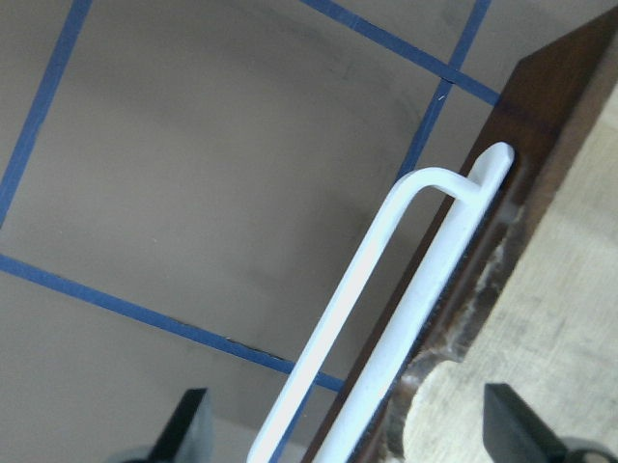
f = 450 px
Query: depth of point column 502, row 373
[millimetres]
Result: The depth is 231 millimetres.
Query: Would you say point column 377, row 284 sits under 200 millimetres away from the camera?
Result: No
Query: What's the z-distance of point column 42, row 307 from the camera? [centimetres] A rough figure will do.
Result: It's 30 centimetres away.
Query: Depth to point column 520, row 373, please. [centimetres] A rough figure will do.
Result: I'd say 23 centimetres.
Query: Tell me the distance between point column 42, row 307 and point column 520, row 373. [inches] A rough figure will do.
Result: Approximately 12 inches.
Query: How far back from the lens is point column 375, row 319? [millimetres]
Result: Approximately 339 millimetres.
